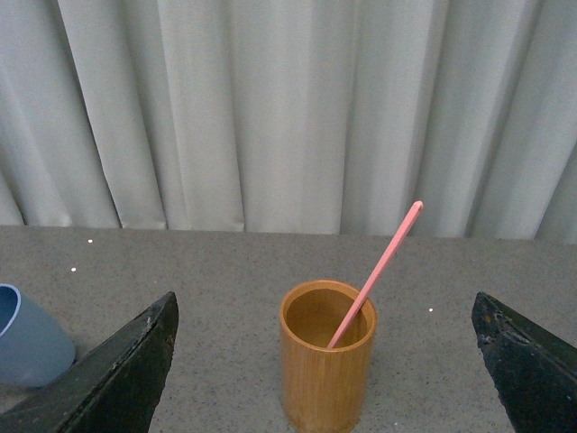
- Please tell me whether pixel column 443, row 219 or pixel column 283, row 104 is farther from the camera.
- The farther one is pixel column 443, row 219.
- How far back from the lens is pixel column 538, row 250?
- It's 595 mm away.
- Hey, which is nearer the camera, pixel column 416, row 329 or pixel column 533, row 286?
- Closer: pixel column 416, row 329
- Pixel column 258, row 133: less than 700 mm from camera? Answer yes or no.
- yes
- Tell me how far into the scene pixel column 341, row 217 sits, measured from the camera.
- Roughly 679 mm from the viewpoint.
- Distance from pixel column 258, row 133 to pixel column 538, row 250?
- ~504 mm
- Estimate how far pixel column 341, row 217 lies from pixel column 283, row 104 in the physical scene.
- Somewhere around 248 mm.
